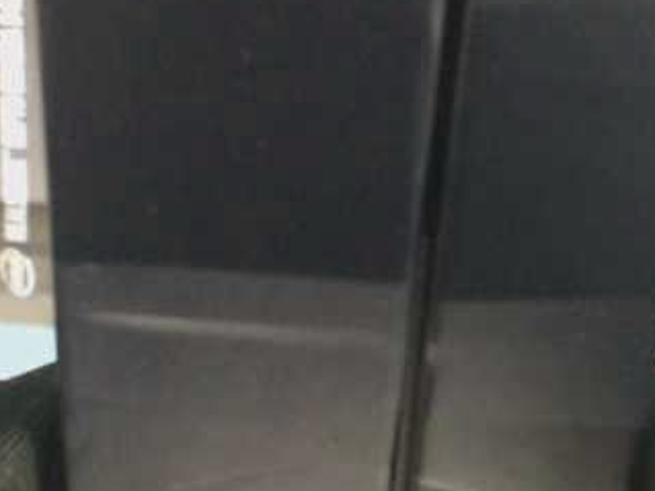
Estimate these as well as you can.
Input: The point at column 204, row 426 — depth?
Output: Looks like 11cm.
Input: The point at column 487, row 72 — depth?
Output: Looks like 10cm.
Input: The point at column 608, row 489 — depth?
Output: Looks like 11cm.
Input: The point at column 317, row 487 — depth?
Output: Looks like 11cm.
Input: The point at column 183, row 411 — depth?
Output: Looks like 11cm.
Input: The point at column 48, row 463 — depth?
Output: Looks like 12cm.
